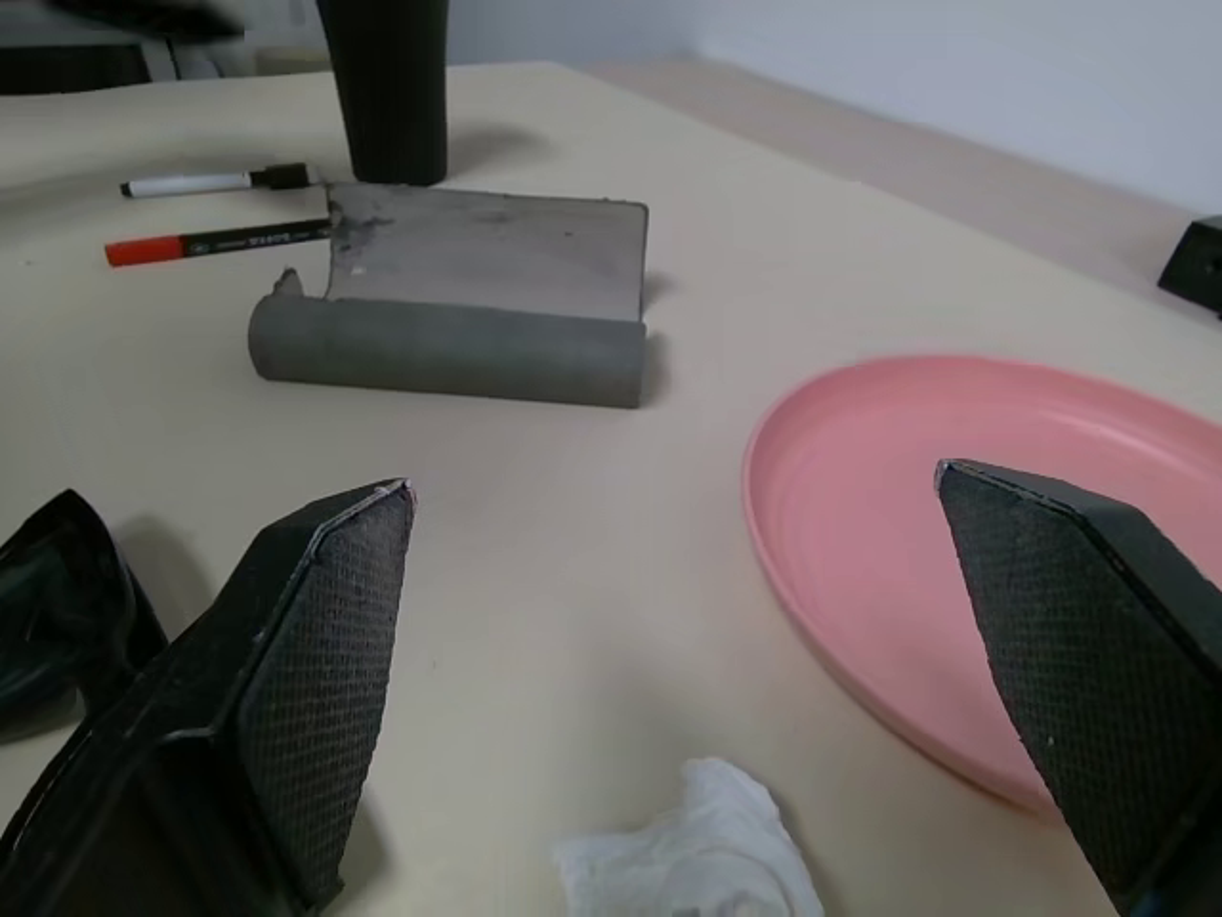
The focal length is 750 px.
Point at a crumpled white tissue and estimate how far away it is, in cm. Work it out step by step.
Pixel: (697, 853)
Endpoints: (573, 836), (791, 836)
Apparent span = 791 - 573 = 218 px
Physical span ≈ 4.7 cm
Distance = focal length × physical span / apparent span = 750 × 4.7 / 218 = 16.2 cm
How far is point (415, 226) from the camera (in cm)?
34.4
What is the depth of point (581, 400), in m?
0.30
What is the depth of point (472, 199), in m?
0.34
